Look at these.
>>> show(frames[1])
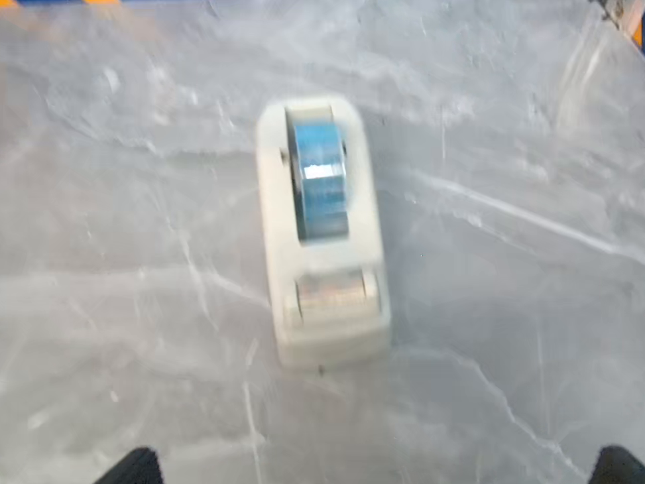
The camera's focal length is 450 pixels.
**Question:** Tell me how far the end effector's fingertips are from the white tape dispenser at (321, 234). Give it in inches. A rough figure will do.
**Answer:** approx 5 in

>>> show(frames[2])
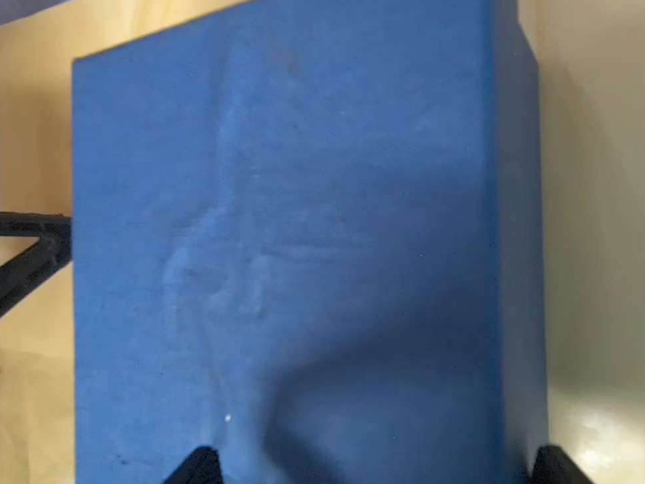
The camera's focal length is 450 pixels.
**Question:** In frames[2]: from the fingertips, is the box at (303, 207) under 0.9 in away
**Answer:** No

